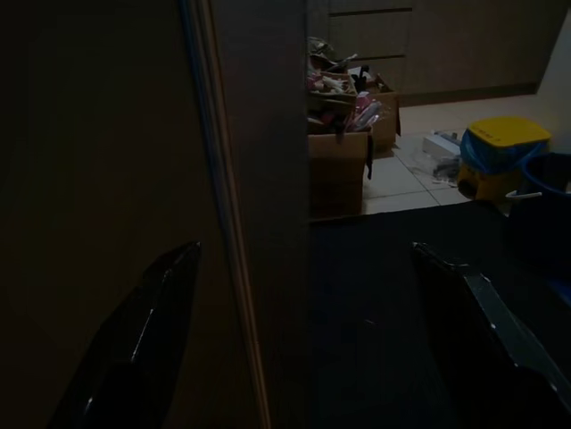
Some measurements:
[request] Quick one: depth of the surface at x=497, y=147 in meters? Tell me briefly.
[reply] Its depth is about 1.187 metres.
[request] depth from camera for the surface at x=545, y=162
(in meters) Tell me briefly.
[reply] 1.098 metres.
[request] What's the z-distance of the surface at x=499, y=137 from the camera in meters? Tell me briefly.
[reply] Estimated at 1.219 metres.
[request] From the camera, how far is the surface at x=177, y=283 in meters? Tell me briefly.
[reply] The camera is 0.090 metres from the surface at x=177, y=283.
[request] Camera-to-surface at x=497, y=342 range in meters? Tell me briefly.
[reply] It's 0.069 metres away.
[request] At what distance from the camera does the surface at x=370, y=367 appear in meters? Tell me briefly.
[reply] The depth is 0.900 metres.
